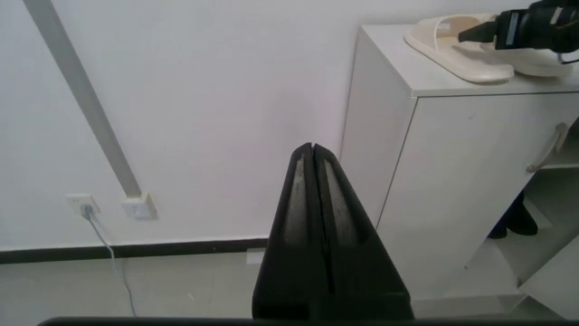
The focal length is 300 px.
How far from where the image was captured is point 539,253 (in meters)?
0.688

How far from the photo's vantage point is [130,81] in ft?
1.832

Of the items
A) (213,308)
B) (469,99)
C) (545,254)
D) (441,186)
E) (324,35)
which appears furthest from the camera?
(213,308)

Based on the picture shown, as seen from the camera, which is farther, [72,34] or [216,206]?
[216,206]

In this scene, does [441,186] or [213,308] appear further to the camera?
[213,308]

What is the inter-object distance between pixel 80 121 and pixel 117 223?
0.336 m

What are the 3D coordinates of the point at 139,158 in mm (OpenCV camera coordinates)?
(-341, -19, 676)

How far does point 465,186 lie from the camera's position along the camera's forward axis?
443 millimetres

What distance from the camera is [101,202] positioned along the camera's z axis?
765 mm

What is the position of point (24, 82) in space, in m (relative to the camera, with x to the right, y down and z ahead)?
(-0.492, -0.155, 0.547)

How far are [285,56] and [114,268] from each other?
2.682 feet

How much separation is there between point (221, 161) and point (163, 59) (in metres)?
0.257

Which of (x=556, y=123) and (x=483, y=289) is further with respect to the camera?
(x=483, y=289)

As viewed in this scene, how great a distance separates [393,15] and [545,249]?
0.626 m

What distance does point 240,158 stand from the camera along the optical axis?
2.293 feet

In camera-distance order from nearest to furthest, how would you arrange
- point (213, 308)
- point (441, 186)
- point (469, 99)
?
point (469, 99)
point (441, 186)
point (213, 308)

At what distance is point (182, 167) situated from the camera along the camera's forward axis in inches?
27.71

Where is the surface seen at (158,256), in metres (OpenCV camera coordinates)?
(-0.411, 0.284, 0.931)

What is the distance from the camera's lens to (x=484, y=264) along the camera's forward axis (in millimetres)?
801

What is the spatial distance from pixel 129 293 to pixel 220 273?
0.261 metres

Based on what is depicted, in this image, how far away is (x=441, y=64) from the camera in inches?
14.55

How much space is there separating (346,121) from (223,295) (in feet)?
1.990

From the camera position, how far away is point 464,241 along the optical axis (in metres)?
0.558
